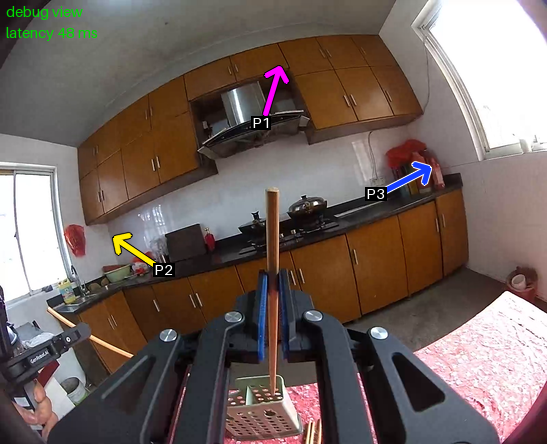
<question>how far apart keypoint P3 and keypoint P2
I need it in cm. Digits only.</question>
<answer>343</answer>
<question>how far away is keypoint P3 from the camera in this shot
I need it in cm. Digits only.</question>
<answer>141</answer>
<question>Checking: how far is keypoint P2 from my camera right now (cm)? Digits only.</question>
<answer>208</answer>
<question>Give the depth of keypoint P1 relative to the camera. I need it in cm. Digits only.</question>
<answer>145</answer>
